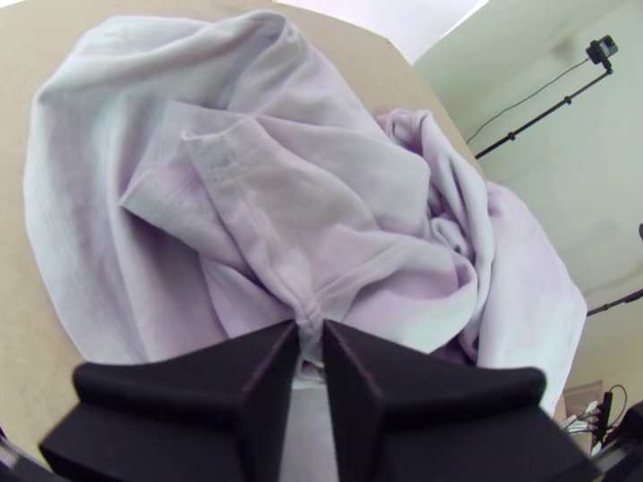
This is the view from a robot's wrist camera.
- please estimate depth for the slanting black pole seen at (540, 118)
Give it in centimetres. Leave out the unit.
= 93.4
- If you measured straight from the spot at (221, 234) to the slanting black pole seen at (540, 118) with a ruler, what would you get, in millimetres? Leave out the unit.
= 1328
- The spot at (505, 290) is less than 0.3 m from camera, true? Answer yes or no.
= Yes
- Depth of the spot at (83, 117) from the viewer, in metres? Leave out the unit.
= 0.104
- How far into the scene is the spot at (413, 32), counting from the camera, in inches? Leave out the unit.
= 20.3
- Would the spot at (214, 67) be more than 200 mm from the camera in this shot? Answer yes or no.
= No
